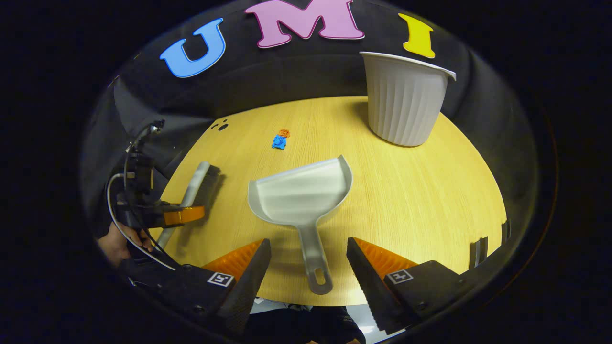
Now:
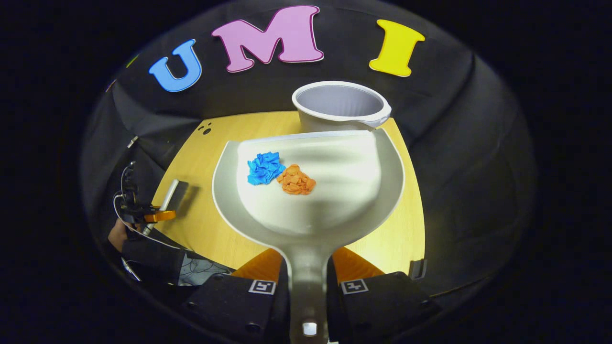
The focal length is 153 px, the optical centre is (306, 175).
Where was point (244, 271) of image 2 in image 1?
on the gripper
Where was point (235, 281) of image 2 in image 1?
on the gripper
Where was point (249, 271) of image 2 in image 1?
on the gripper
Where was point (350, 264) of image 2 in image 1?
on the gripper
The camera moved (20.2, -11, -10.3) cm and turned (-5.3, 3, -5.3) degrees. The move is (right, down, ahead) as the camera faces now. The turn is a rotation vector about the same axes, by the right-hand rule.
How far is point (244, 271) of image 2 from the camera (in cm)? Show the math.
In image 1: it moves with the camera, so can't triangulate
Depth ≈ 8.1 cm
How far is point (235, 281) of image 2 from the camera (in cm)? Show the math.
In image 1: it moves with the camera, so can't triangulate
Depth ≈ 6.1 cm
